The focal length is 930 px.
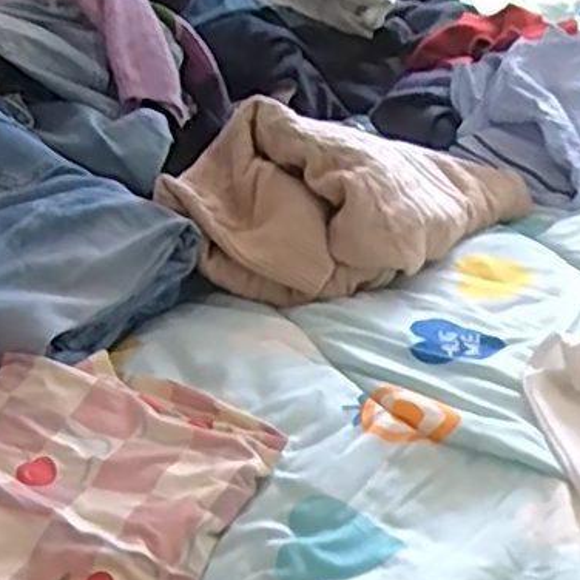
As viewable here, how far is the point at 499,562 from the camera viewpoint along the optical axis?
0.597 m

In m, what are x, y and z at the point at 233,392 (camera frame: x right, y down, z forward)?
(-0.045, 0.083, 0.741)

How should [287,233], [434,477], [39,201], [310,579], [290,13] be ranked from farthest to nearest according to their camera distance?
[290,13] > [287,233] > [39,201] > [434,477] > [310,579]

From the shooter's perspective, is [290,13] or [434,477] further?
[290,13]

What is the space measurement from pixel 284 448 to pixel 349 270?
0.859 feet

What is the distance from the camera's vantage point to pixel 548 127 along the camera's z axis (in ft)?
3.548

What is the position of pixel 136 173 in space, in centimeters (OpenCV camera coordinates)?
(-15.1, -11.3, 92.5)

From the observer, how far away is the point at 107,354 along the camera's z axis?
0.765 metres

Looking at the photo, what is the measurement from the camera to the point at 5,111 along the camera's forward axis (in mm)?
954

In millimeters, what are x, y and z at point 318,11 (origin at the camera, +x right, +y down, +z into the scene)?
(43, -421, 1451)

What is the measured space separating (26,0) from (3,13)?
3.9 centimetres

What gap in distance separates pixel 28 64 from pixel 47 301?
1.106ft

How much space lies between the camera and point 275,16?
134.9 cm

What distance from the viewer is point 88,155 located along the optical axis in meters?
0.931

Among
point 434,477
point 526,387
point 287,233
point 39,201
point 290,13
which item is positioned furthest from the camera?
point 290,13

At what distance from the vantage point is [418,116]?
122.2 centimetres

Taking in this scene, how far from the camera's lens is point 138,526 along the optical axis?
0.591m

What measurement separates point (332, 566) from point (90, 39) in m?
0.675

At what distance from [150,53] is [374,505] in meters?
0.599

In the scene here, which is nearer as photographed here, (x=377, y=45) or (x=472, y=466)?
(x=472, y=466)

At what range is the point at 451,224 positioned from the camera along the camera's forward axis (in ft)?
3.106

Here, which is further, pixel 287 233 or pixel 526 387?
pixel 287 233

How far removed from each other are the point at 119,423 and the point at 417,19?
0.988m
